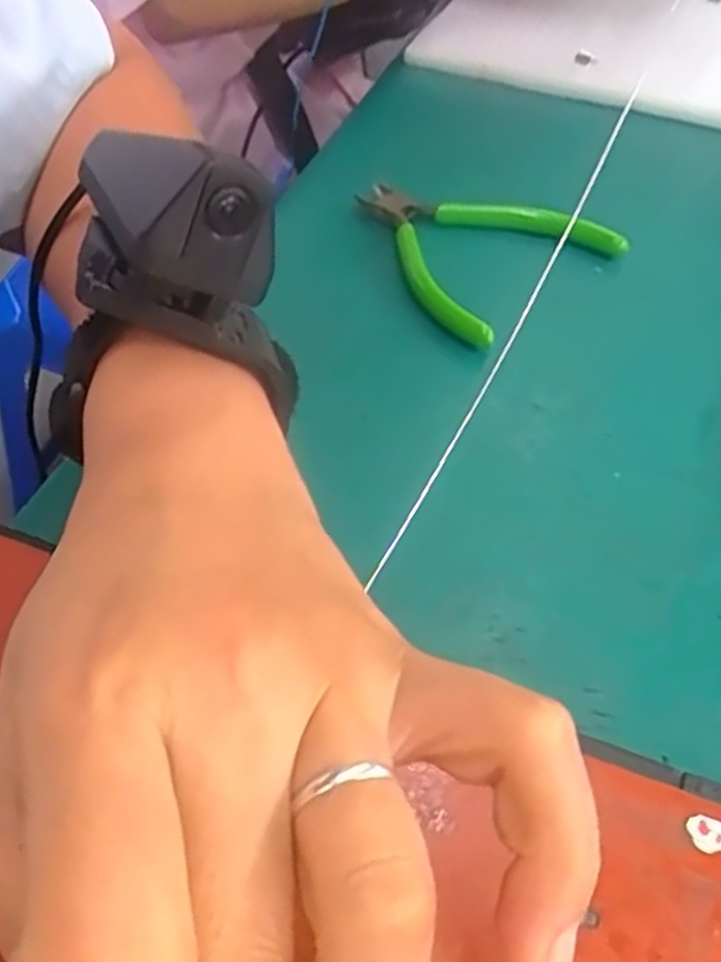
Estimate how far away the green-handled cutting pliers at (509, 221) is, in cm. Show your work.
Edge pixels: (359, 204), (629, 246)
Actual size across the view ≈ 12.1 cm
Size in pixels = √((629 - 359)² + (246 - 204)²) = 273 px
Focal length ≈ 810 px
Distance = focal length × actual size / size in pixels = 810 × 12.1 / 273 = 35.9 cm
